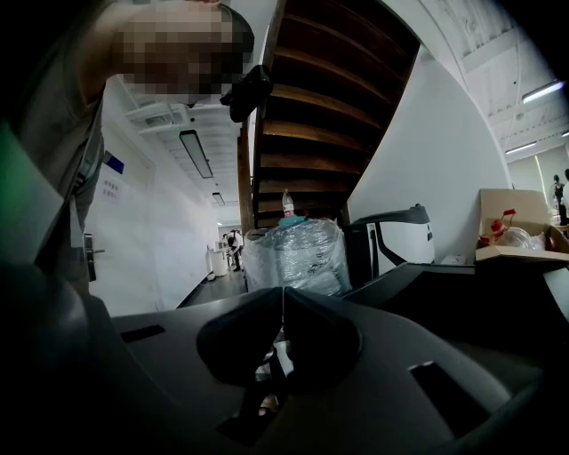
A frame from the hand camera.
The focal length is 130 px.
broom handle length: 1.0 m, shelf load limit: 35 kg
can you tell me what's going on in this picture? a wide-angle view from a black gripper shows a person leaning in at the left, the underside of some stairs, a plastic-wrapped bundle, an open box on the right and a white hallway behind.
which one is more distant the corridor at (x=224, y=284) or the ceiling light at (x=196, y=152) That's the corridor.
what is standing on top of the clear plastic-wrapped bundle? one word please bottle
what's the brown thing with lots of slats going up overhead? a wooden staircase
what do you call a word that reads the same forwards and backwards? a palindrome
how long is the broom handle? 1.0 m
